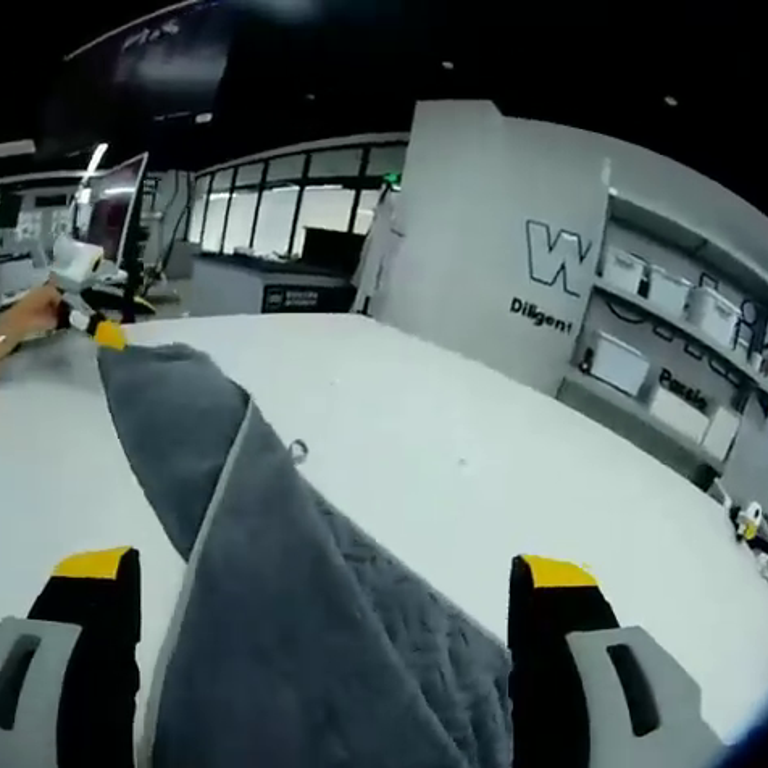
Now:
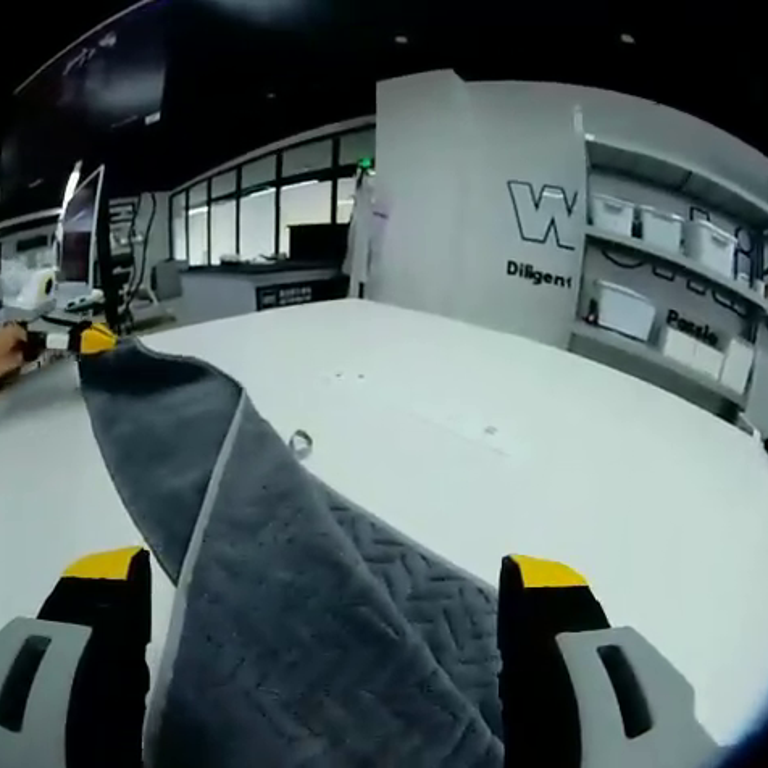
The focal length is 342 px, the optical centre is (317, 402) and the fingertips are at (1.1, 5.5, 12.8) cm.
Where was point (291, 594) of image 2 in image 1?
[285, 592]
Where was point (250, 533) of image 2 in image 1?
[253, 525]
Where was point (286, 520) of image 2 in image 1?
[284, 519]
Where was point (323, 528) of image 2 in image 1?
[313, 529]
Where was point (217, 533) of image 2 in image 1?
[225, 521]
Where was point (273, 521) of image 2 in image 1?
[273, 518]
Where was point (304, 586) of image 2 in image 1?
[296, 586]
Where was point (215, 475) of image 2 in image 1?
[225, 470]
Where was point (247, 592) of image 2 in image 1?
[247, 576]
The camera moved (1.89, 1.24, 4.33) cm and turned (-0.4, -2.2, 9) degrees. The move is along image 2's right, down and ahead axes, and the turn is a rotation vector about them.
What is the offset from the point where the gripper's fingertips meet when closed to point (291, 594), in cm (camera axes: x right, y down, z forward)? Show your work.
In image 1: (285, 592)
Lens distortion: large, but it mostly cancels out here
Without the rotation = (285, 592) rotated by (0.4, 2.2, -9) degrees = (328, 590)
Disparity in x = 328 - 291 = 37 px
Pixels from centre = 328 - 317 = 11 px
Depth = (focal length × move right - pixels from centre × move ahead) / disparity = (342 × 1.89 - 11 × 4.33) / 37 = (646.38 - 47.63) / 37 = 598.75 / 37 = 16.2 cm
Right of the camera ≈ -1.4 cm
Down from the camera ≈ 10.3 cm
Offset = (right, down, depth) - fingertips = (-1.4, 10.3, 16.2) - (1.1, 5.5, 12.8) = (-2.5, 4.8, 3.4) cm
Is that point where the fingertips would close? no
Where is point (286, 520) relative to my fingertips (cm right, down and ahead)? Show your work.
In image 1: (284, 519)
Lens distortion: small
Without the rotation = (284, 519) rotated by (0.4, 2.2, -9) degrees = (316, 519)
Disparity in x = 316 - 286 = 30 px
Pixels from centre = 316 - 317 = -1 px
Depth = (focal length × move right - pixels from centre × move ahead) / disparity = (342 × 1.89 - (-1) × 4.33) / 30 = (646.38 - (-4.33)) / 30 = 650.71 / 30 = 21.7 cm
Right of the camera ≈ -2.1 cm
Down from the camera ≈ 7.9 cm
Offset = (right, down, depth) - fingertips = (-2.1, 7.9, 21.7) - (1.1, 5.5, 12.8) = (-3.2, 2.4, 8.9) cm
Is that point where the fingertips would close? no
